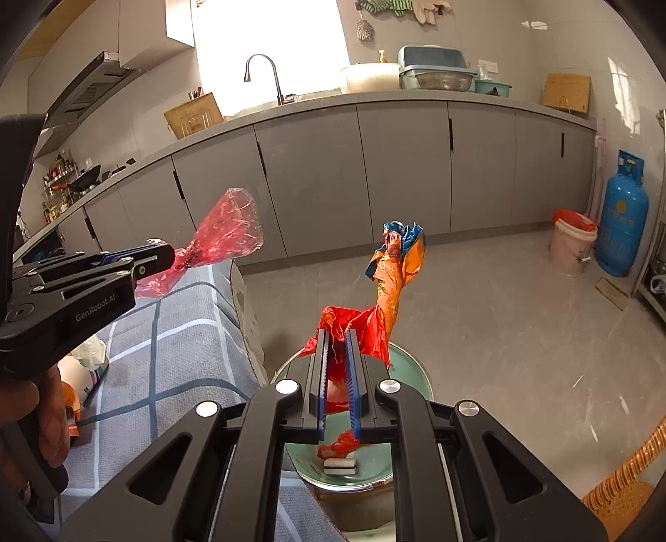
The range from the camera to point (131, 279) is 97 mm.
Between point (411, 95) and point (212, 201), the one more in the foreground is point (411, 95).
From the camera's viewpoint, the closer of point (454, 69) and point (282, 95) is point (454, 69).
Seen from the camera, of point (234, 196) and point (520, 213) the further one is point (520, 213).
